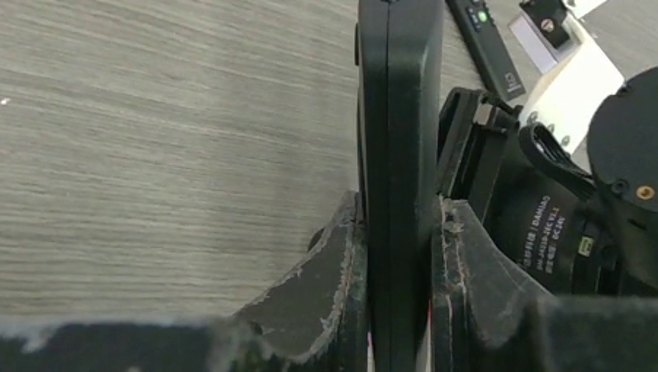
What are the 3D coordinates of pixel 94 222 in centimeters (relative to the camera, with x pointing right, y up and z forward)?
(-10.1, -1.5, 29.5)

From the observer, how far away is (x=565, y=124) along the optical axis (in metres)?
0.273

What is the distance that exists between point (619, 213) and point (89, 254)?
8.69 inches

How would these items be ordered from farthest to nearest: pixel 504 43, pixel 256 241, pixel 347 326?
pixel 504 43 → pixel 256 241 → pixel 347 326

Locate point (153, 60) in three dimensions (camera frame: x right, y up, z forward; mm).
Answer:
(-86, 64, 328)

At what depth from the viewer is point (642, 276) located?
184 mm

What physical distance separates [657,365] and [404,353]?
10.1 cm

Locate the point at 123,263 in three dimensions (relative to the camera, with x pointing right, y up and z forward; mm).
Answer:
(-89, -33, 298)

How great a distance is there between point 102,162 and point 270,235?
0.297 ft

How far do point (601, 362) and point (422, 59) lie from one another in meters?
0.063

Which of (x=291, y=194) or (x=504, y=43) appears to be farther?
(x=504, y=43)

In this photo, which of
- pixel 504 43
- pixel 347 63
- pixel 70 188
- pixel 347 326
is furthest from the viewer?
pixel 504 43

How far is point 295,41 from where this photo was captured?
1.263ft

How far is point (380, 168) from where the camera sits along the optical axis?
0.334 feet

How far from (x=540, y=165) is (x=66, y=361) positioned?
239mm

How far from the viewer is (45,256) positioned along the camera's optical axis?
28.1cm

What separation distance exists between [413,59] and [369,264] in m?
0.042

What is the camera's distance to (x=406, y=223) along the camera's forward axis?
10.9 cm

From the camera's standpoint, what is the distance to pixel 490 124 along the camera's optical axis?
25.4 centimetres

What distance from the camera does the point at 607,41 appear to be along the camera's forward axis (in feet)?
2.132

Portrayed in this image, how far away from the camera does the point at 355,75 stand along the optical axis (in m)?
0.408

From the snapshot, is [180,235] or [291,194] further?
[291,194]
